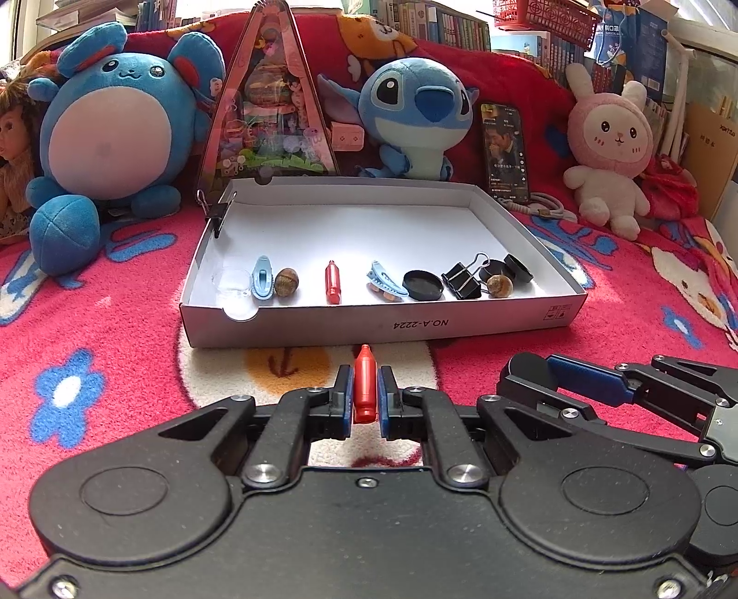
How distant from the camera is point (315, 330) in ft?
0.662

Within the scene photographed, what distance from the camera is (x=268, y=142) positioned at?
35.5cm

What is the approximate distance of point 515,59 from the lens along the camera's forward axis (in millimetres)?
419

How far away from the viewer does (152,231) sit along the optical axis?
307 millimetres

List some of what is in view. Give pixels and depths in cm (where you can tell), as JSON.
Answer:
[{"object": "brown nut", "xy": [285, 281], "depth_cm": 23.6}, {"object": "white box", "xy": [383, 323], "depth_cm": 20.8}, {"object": "phone", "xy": [503, 151], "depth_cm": 47.1}, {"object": "black cap", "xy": [421, 284], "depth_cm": 27.7}, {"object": "blue clip", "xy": [262, 277], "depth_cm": 24.4}, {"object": "clear lid", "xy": [229, 279]}]

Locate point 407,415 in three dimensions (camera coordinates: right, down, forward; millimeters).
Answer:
(12, 38, 99)

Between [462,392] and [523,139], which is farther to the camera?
[523,139]

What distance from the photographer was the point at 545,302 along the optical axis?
9.09 inches

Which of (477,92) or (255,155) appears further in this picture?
(477,92)

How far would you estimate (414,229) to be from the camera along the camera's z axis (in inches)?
14.01

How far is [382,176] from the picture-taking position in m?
0.391

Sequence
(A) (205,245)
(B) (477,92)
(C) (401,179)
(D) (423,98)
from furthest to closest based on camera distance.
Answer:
(B) (477,92) → (C) (401,179) → (D) (423,98) → (A) (205,245)

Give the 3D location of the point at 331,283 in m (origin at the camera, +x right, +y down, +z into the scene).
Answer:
(-0.025, -0.005, 0.247)

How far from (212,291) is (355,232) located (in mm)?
157

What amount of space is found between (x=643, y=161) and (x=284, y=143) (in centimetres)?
56.9

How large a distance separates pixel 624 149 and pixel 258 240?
561 millimetres

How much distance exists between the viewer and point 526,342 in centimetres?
23.9

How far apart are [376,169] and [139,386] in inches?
13.86
